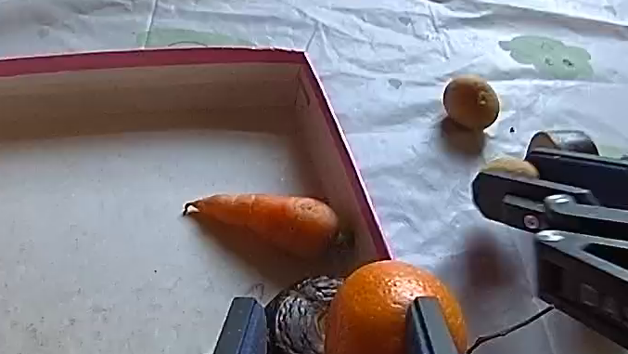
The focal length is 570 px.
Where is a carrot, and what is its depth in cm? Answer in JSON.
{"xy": [301, 228], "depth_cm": 19.7}
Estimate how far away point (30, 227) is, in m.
0.194
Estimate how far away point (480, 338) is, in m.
0.197
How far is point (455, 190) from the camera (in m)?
0.249
